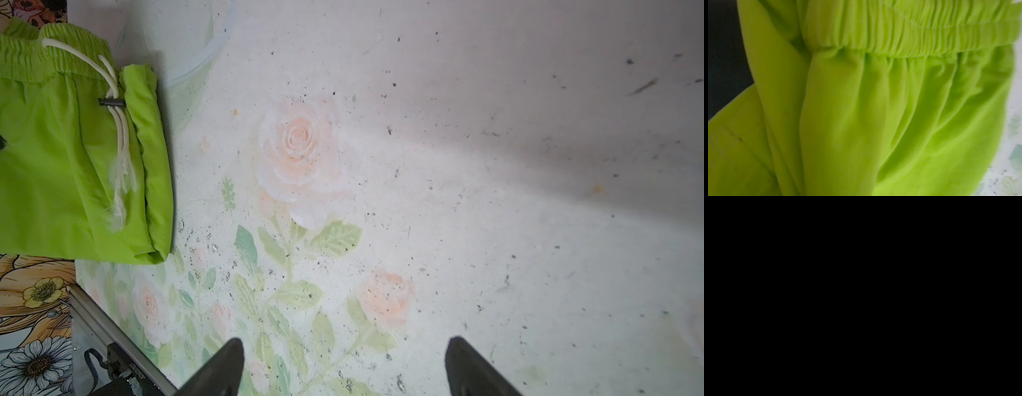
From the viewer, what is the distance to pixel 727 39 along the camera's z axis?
0.371ft

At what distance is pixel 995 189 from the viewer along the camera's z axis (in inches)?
13.35

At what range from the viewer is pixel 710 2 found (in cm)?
10.7

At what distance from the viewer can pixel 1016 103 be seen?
0.295 metres

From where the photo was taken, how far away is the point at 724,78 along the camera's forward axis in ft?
0.379

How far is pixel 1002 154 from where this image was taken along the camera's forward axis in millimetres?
319

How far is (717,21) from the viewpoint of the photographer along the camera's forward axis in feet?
0.357
